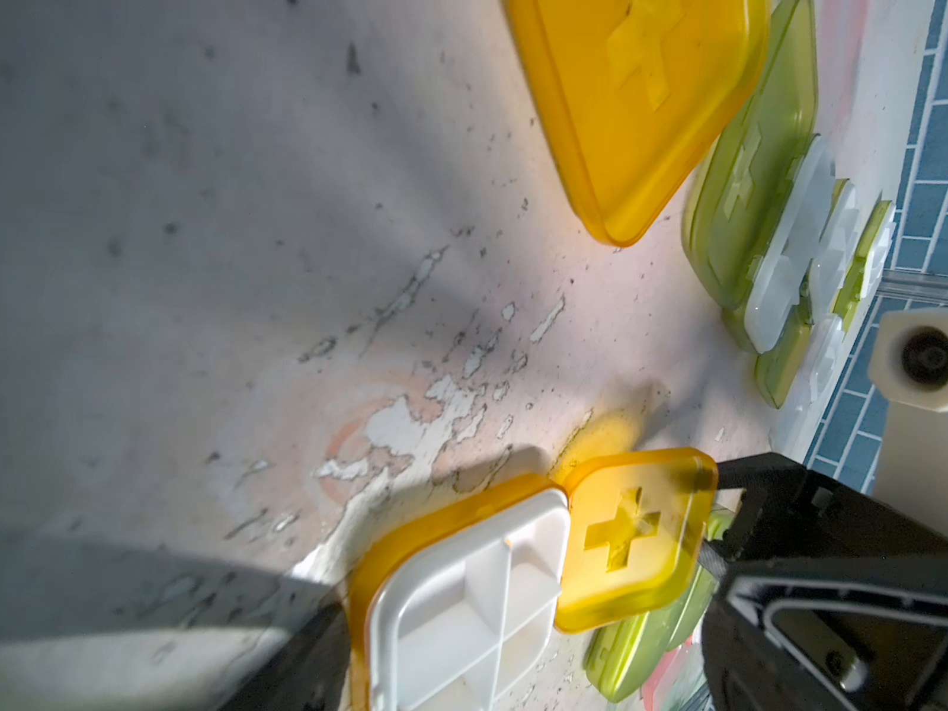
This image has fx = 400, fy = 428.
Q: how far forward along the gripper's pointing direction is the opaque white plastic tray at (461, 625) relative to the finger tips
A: 0.7 centimeters from the fingertips.
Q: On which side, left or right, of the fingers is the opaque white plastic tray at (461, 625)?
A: Hmm, left.
